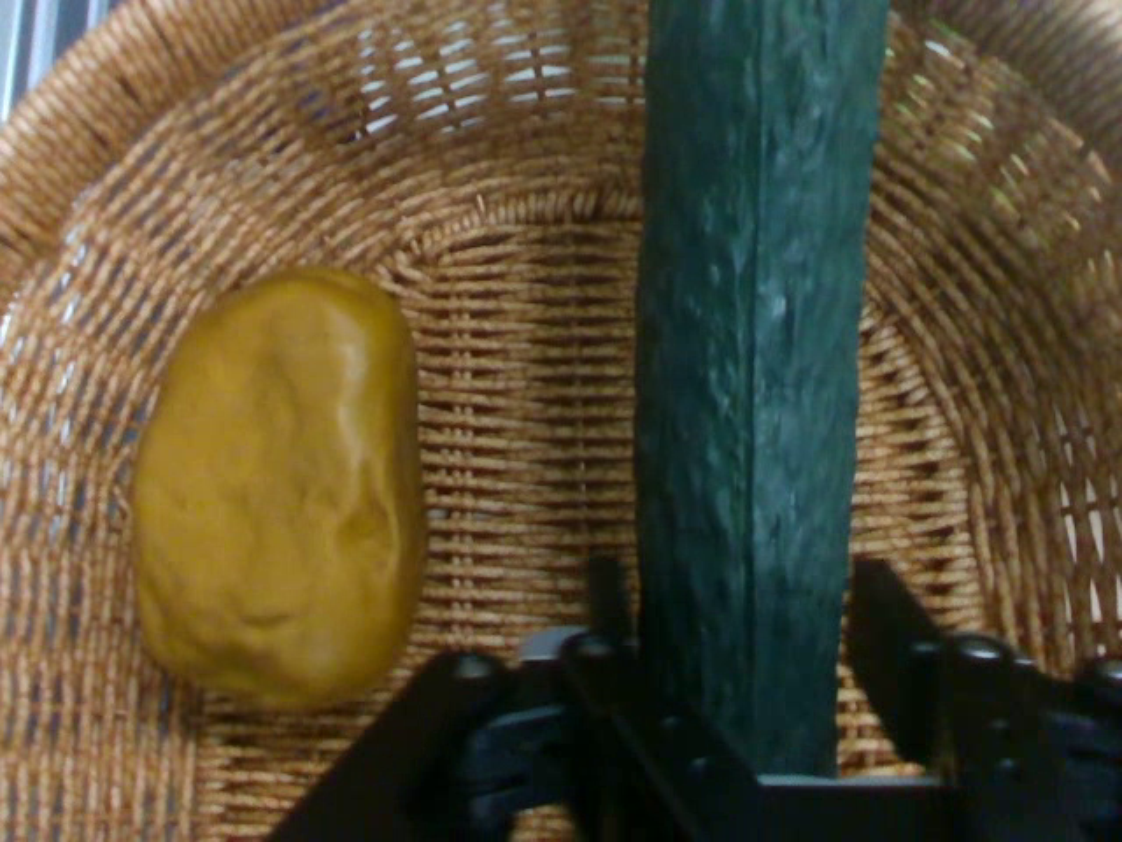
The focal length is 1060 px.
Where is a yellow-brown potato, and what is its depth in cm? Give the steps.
Pixel: (279, 483)
Edge pixels: (278, 274), (278, 709)
Size in the image = 709 - 274 = 435 px
Physical size ≈ 8.7 cm
Distance from the camera = focal length * physical size / size in the image = 1060 * 8.7 / 435 = 21.2 cm
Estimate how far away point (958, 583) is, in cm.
22.8
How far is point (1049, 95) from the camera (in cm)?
19.8
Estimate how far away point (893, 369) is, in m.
0.241
